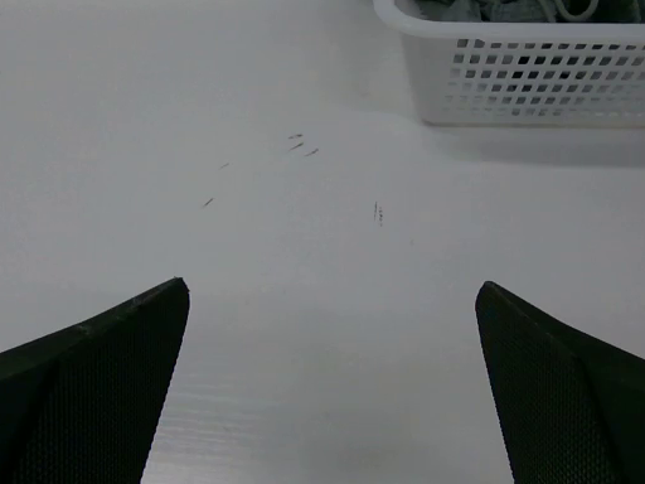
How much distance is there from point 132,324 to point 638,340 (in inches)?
10.50

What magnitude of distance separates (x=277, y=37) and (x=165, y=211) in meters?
0.217

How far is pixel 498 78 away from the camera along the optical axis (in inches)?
12.39

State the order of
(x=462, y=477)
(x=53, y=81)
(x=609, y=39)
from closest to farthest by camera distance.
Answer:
(x=462, y=477) → (x=609, y=39) → (x=53, y=81)

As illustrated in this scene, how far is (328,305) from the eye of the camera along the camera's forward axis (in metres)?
0.291

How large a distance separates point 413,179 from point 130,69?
0.276 metres

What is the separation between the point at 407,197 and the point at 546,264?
9.8 centimetres

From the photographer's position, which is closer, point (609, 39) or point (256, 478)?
point (256, 478)

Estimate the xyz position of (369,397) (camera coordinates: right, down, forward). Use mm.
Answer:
(25, 81, 258)

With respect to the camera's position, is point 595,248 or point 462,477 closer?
point 462,477

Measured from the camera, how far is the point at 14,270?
32.0 cm

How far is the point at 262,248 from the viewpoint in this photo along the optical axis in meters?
0.318

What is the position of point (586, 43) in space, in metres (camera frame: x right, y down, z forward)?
(0.156, -0.117, 0.278)

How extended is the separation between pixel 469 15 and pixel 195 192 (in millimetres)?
270

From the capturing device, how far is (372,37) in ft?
1.478

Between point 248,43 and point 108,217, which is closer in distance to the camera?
point 108,217

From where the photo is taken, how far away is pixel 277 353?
10.87 inches

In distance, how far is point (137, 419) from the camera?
0.392 feet

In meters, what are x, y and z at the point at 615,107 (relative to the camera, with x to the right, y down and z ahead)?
(0.206, -0.094, 0.332)

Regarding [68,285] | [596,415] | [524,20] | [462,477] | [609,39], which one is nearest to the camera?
[596,415]

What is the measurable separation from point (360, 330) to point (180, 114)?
23.7 cm

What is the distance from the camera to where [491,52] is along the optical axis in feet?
0.961

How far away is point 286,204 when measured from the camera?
337 millimetres
